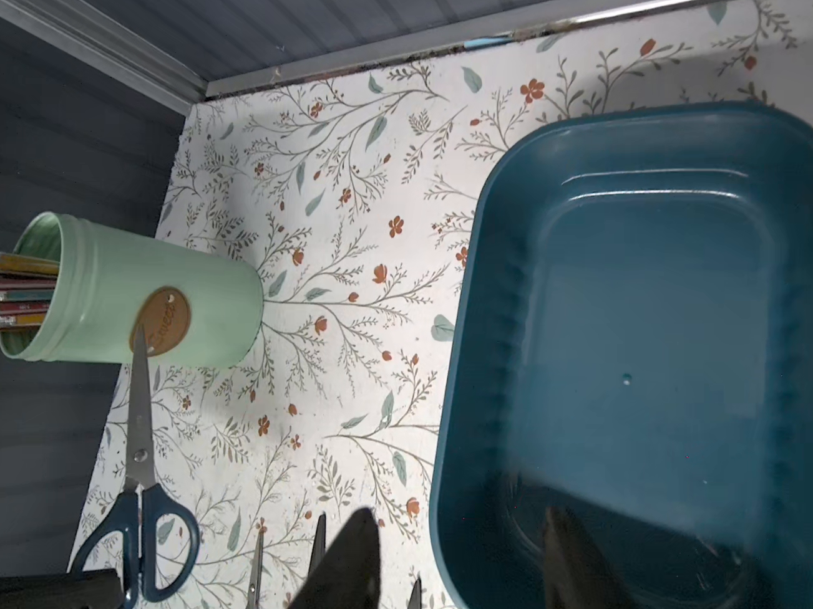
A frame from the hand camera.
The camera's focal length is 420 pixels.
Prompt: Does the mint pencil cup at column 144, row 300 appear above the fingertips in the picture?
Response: yes

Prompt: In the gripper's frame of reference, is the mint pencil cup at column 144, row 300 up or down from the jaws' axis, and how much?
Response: down by 0.065 m

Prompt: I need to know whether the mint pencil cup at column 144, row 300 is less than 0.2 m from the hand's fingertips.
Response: no

